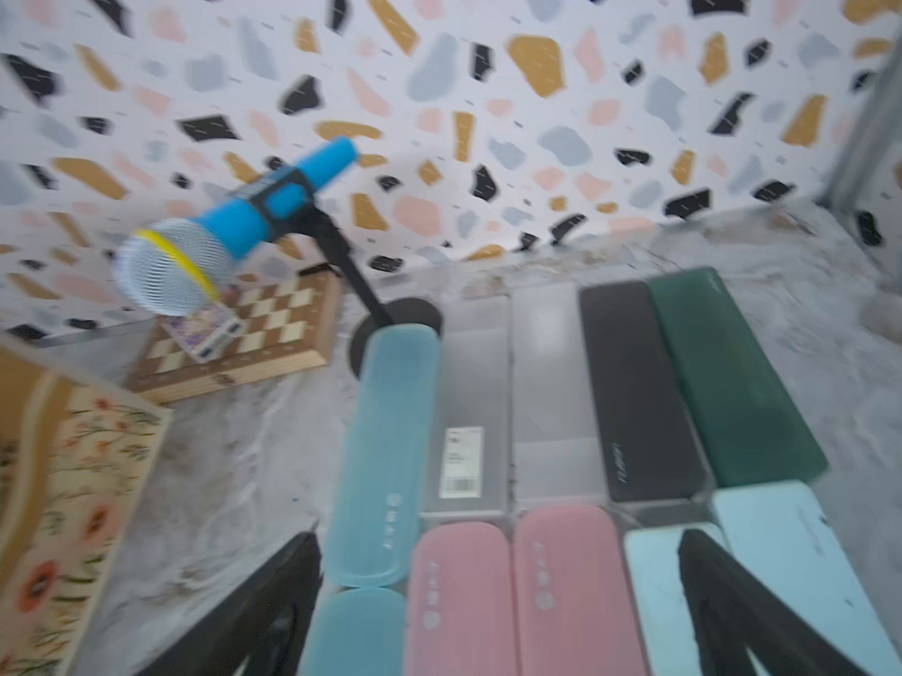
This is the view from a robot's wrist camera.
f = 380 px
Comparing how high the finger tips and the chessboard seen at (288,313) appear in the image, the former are lower.
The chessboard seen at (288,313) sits 0.449 meters from the gripper's fingertips.
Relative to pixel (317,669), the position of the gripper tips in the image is higher.
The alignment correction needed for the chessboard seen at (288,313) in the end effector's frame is 0.258 meters left and 0.093 meters down.
